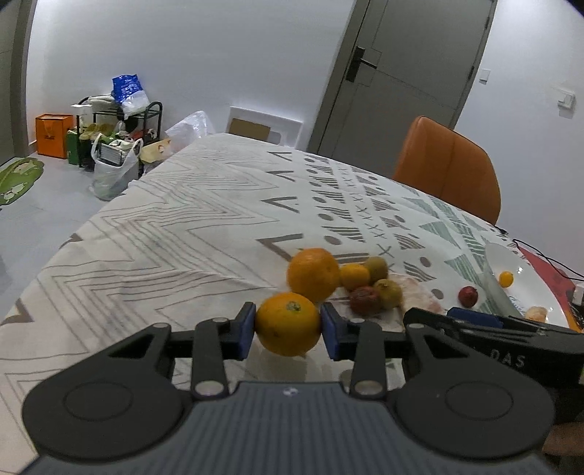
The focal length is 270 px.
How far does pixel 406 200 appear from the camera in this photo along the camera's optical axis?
439 millimetres

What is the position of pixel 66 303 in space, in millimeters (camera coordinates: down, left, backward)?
(41, 154, -137)

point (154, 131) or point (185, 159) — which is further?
point (154, 131)

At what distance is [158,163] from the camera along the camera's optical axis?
4.839 feet

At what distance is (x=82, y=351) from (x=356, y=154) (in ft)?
5.791

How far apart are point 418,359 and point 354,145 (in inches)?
68.34

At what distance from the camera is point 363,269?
0.758 feet

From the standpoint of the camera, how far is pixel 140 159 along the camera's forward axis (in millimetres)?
1378

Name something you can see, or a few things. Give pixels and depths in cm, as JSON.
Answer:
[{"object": "orange", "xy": [288, 323], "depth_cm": 12.7}, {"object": "tablecloth", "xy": [183, 234], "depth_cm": 22.6}]

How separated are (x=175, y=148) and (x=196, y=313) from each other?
5.033ft

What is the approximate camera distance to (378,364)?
70mm

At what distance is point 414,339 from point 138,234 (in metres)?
0.220

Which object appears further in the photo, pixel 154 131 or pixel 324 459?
pixel 154 131

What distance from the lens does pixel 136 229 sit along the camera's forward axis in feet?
0.702

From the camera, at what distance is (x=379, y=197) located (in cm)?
41.6

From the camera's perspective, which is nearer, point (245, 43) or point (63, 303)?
point (63, 303)

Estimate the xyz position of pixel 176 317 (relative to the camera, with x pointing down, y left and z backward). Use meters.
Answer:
(0.048, 0.075, -0.163)

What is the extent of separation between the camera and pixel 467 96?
131.8cm
